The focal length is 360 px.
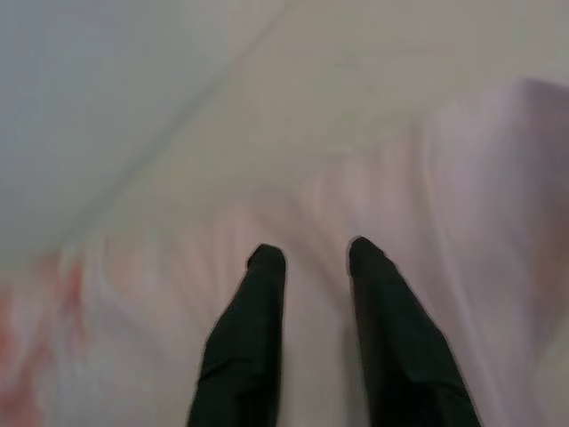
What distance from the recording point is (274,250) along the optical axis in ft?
0.337

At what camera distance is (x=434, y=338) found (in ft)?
0.222

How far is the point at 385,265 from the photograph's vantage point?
0.085 m

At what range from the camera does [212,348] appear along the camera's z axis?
6.8cm

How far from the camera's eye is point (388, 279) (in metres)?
0.079

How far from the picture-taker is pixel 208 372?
2.62 inches

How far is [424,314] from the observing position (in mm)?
73

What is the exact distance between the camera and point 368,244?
0.099m
